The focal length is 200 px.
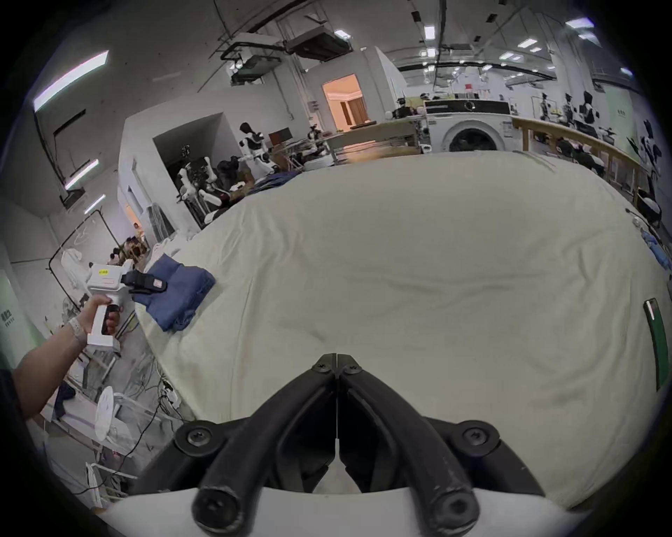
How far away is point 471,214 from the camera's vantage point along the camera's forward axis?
313 millimetres

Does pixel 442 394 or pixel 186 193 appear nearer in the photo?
pixel 442 394

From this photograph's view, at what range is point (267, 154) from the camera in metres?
3.368

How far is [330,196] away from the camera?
1.945 ft

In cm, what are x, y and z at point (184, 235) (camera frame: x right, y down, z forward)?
(-287.1, -64.0, 304.5)

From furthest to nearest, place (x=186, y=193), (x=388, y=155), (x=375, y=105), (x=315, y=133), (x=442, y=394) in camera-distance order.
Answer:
1. (x=375, y=105)
2. (x=315, y=133)
3. (x=186, y=193)
4. (x=388, y=155)
5. (x=442, y=394)

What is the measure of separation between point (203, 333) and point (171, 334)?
122 millimetres

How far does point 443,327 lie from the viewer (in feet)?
0.602

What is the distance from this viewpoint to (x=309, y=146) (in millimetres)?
3448

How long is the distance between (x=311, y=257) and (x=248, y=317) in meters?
0.151

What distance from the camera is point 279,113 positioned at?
461.1 centimetres

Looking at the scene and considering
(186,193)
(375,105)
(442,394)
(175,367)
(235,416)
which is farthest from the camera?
(375,105)

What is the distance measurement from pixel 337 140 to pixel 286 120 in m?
5.190

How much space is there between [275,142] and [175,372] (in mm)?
5659

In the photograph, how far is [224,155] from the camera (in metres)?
4.172

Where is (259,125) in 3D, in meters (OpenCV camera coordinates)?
(-2.081, -3.878, 4.222)

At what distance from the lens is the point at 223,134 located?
373.8 centimetres

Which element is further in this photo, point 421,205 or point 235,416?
point 421,205

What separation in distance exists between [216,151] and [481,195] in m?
6.023

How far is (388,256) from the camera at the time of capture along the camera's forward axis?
0.295m

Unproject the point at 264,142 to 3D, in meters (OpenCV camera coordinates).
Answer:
(-1.443, -2.554, 3.321)

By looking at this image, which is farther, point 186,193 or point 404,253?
point 186,193

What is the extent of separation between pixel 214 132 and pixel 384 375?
238.64 inches
